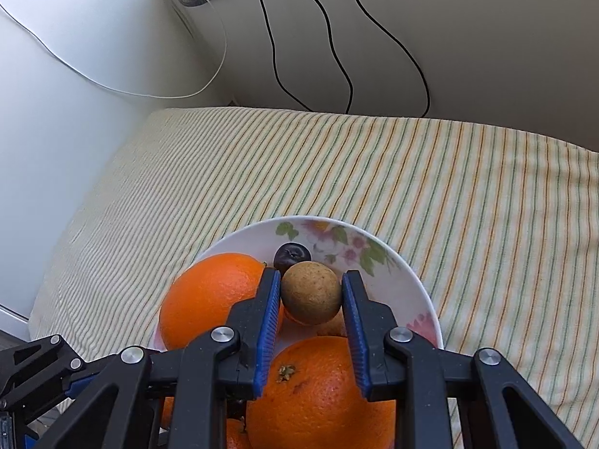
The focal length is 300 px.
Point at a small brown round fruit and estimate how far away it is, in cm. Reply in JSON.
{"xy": [310, 293], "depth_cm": 10.5}
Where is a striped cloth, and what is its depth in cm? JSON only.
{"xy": [499, 197], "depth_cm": 17.0}
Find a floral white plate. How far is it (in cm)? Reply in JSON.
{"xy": [407, 275], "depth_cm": 13.7}
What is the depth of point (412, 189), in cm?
20.0
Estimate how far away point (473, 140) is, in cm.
20.0
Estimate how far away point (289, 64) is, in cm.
42.1
